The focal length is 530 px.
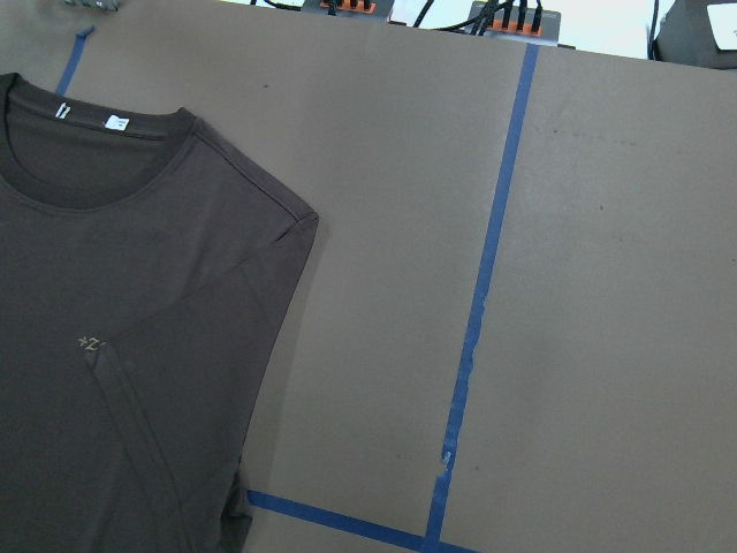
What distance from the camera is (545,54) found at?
1.468 feet

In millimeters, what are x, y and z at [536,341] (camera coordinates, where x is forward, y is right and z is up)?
(390, 122, -49)

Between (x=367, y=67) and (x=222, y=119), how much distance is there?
0.13 m

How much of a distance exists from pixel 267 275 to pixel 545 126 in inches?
10.00

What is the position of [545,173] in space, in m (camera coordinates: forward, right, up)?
(0.422, 0.139, 0.080)

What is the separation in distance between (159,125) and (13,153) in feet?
0.44

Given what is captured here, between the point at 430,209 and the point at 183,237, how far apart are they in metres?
0.20

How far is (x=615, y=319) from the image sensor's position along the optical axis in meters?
0.39

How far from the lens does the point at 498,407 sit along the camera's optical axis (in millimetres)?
381

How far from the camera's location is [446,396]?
0.39 meters

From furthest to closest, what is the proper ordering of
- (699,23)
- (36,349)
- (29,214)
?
1. (699,23)
2. (29,214)
3. (36,349)

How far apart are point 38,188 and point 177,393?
8.76 inches

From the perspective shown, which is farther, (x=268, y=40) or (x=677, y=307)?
(x=268, y=40)

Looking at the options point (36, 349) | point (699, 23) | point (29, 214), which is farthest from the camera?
point (699, 23)

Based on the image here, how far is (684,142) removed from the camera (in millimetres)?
418

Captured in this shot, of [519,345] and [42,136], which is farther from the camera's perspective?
[42,136]

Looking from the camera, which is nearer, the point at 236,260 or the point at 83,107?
the point at 236,260

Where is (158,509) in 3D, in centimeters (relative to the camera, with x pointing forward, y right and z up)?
(38.1, -15.2, -16.8)

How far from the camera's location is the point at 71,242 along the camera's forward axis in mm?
442

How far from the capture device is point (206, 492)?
38.0 cm

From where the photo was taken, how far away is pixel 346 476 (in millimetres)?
378

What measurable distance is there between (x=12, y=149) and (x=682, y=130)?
0.57 meters

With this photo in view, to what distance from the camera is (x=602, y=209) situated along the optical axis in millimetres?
411
